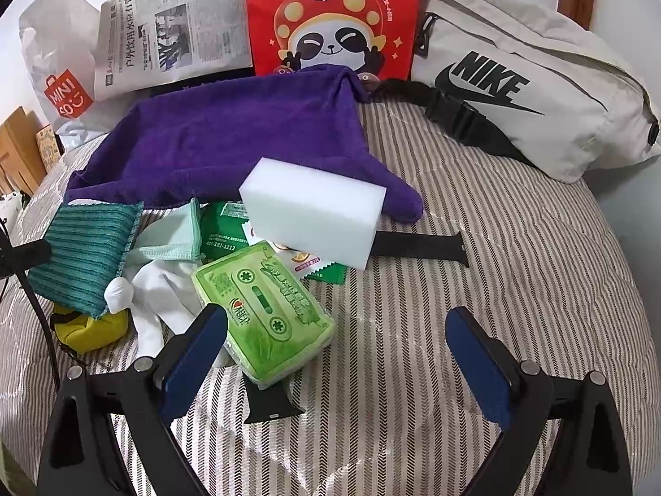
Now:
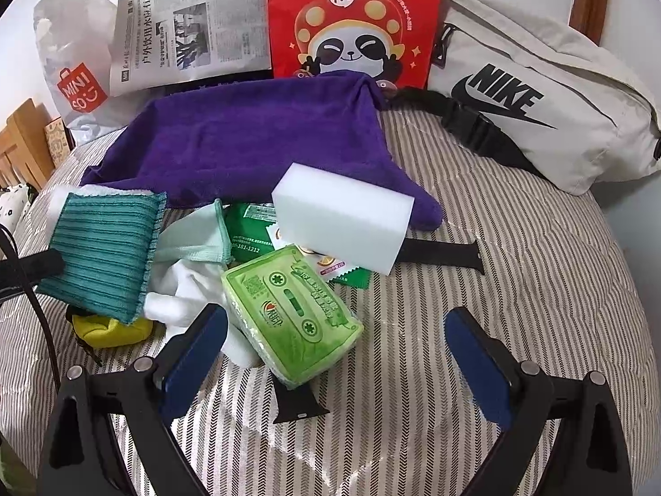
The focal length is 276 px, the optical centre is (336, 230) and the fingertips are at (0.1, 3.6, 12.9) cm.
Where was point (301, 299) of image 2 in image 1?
[269, 296]
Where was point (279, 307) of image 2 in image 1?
[246, 305]
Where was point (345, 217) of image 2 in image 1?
[316, 211]
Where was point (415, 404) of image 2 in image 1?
[393, 405]
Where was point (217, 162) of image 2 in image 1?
[196, 163]
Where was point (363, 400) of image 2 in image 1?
[338, 401]
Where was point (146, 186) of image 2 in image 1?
[128, 188]
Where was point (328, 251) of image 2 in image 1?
[302, 247]
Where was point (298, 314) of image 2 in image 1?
[266, 311]
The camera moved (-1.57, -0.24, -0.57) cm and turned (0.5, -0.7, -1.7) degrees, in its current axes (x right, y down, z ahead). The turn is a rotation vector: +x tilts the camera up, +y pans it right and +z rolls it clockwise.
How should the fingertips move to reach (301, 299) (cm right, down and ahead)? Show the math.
In image 1: (269, 296)
Lens distortion: small
With the camera's turn undone = (269, 296) rotated by (-0.5, 0.7, 1.7) degrees = (270, 296)
Shift in x = 270 - 301 = -31 px
Pixels from centre = 270 - 336 = -66 px
Depth = (focal length · move right - pixels from centre · move ahead) / shift = (276 · (-1.57) - (-66) · (-0.57)) / (-31) = (-433.32 - 37.62) / (-31) = -470.94 / (-31) = 15.2 cm
Right of the camera = (x - centre x) · depth / focal length = (301 - 336) · 15.2 / 276 = -1.9 cm
Down from the camera = (y - centre y) · depth / focal length = (299 - 230) · 15.2 / 276 = 3.8 cm
From the fingertips = (right, down, depth) - fingertips = (-1.9, 3.8, 15.2) - (0.1, 3.6, 12.9) = (-2.0, 0.2, 2.3) cm
Between the fingers? no
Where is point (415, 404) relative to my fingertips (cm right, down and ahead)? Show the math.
In image 1: (393, 405)
Lens distortion: too large to triangulate
Depth by eye ≈ 13.5 cm
Right of the camera ≈ 4.7 cm
Down from the camera ≈ 10.3 cm
From the fingertips = (right, down, depth) - fingertips = (4.7, 10.3, 13.5) - (0.1, 3.6, 12.9) = (4.6, 6.7, 0.6) cm
Between the fingers? no
